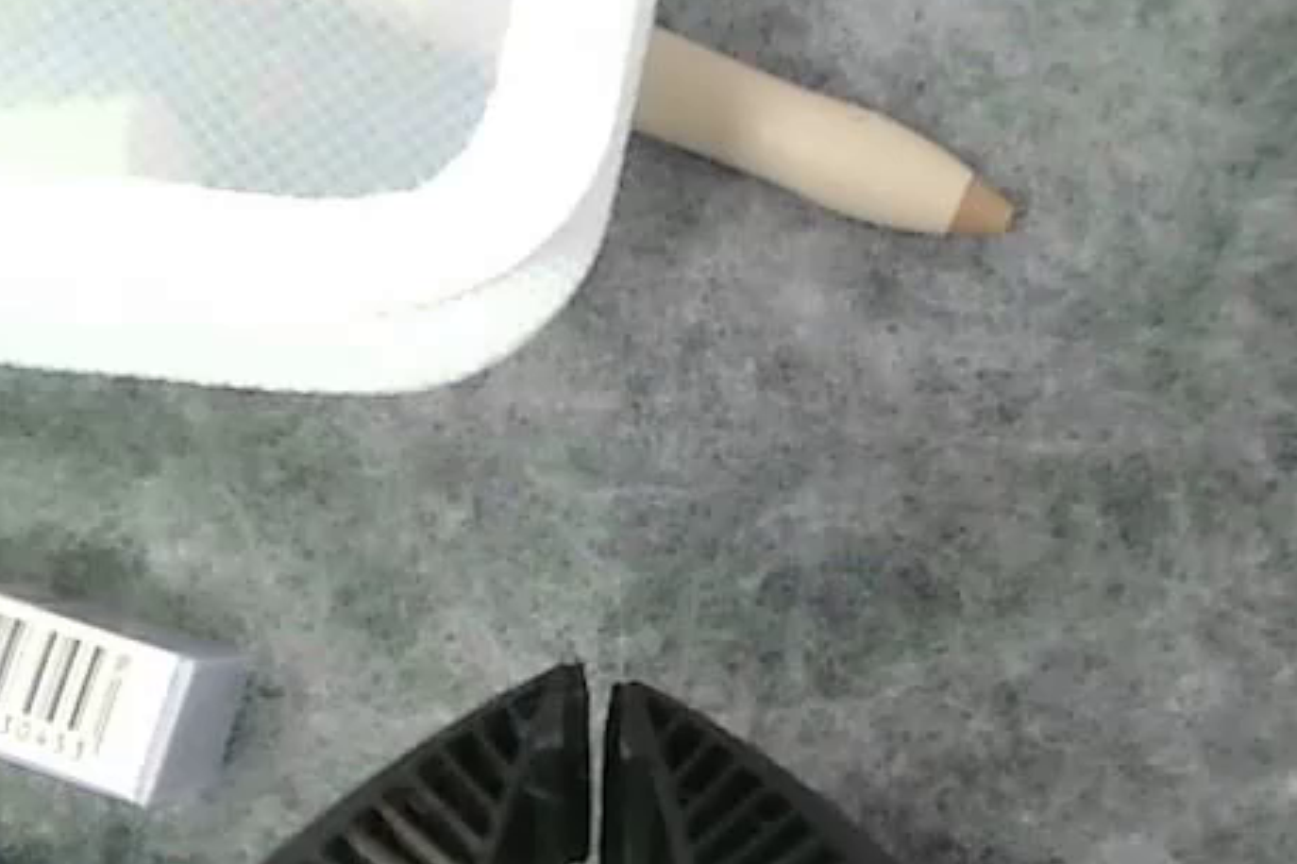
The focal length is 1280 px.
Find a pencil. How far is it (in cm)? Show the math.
Location: (808, 140)
Edge pixels: (804, 201), (843, 100)
Span in the image = sqrt((843 - 804)^2 + (201 - 100)^2) = 108 px
Actual span ≈ 1.1 cm
Distance = focal length * actual span / span in the image = 1280 * 1.1 / 108 = 13.0 cm
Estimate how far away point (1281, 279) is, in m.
0.132
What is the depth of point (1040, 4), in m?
0.138
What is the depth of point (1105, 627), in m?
0.132
